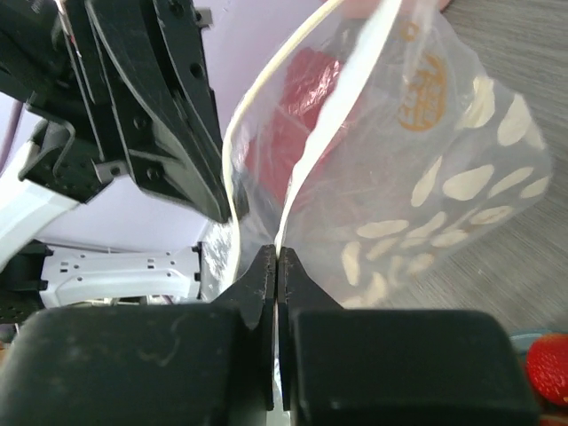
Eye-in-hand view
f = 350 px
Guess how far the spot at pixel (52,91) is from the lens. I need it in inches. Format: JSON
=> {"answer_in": 9.5}
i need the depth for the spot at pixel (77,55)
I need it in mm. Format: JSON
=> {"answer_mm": 179}
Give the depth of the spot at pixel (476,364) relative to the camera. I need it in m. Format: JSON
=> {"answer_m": 0.031}
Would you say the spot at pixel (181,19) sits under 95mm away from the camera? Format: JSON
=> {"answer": false}
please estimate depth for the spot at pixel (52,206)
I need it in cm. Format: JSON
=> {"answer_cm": 31.3}
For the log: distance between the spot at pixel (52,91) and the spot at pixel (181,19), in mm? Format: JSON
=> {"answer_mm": 126}
